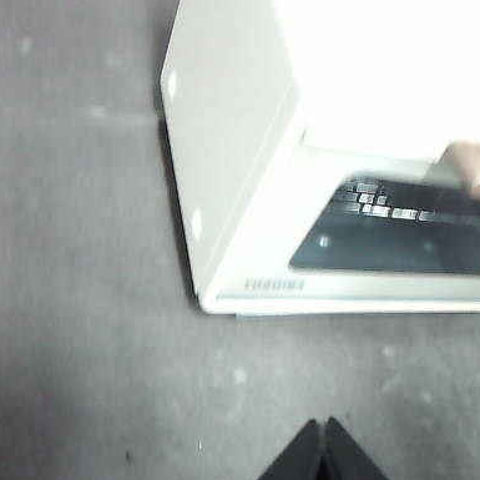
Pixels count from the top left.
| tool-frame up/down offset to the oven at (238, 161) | up 3.5 cm |
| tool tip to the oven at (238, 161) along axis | 18.9 cm |
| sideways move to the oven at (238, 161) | left 4.4 cm |
